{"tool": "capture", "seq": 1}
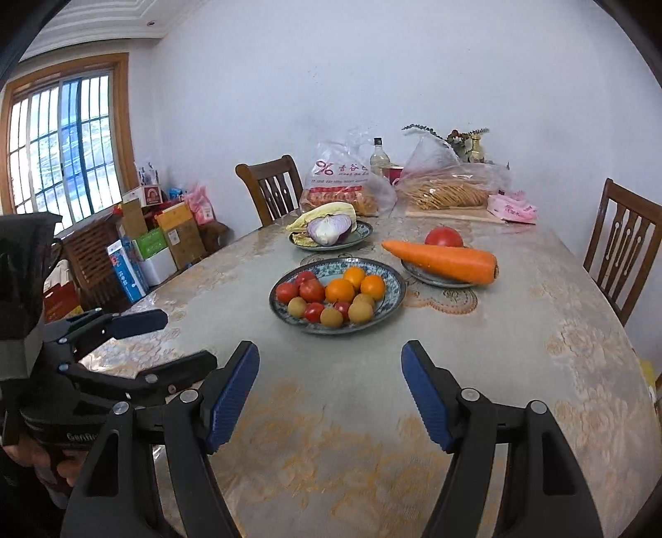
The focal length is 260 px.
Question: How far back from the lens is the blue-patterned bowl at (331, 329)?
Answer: 0.262 meters

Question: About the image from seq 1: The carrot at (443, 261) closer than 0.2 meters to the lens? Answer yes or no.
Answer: no

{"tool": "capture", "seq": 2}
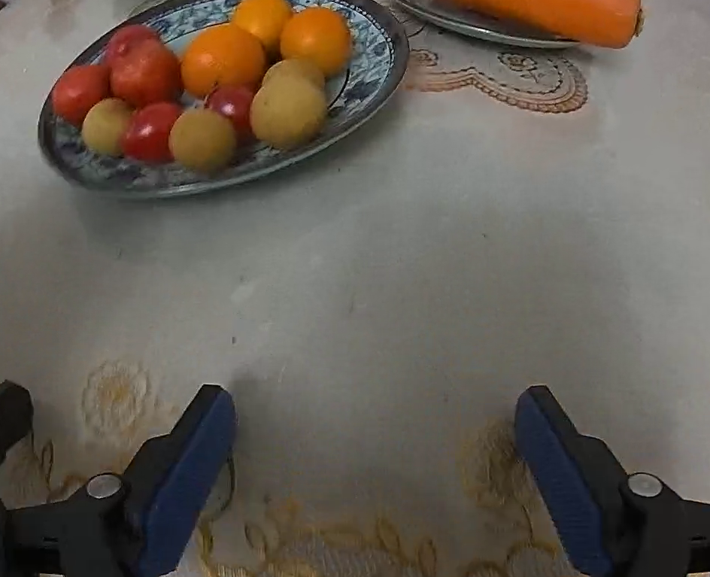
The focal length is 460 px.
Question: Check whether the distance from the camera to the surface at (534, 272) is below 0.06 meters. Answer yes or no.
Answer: no

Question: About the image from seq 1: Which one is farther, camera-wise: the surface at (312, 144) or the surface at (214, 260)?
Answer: the surface at (312, 144)

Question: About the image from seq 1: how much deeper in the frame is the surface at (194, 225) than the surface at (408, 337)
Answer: 1.452 meters

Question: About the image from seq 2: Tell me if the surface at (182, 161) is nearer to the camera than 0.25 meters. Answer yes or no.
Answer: yes

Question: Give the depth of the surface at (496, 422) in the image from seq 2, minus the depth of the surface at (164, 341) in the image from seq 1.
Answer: -0.167 meters

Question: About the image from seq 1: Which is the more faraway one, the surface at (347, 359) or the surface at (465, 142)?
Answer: the surface at (465, 142)

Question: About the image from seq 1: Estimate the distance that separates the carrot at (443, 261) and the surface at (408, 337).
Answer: 0.118 meters

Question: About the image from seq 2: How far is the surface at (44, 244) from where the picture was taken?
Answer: 0.156 meters

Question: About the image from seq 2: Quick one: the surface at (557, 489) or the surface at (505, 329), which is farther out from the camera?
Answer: the surface at (505, 329)

